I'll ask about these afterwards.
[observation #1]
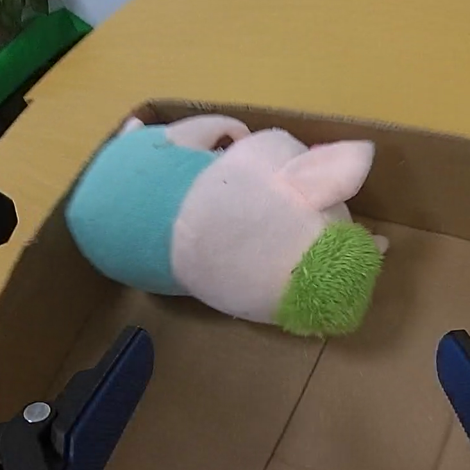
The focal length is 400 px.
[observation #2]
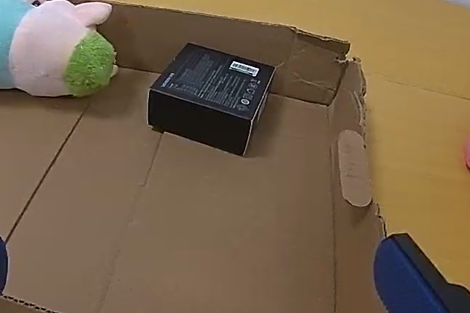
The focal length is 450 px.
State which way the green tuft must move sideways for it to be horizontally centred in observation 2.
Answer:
right
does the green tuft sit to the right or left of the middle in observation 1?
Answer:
right
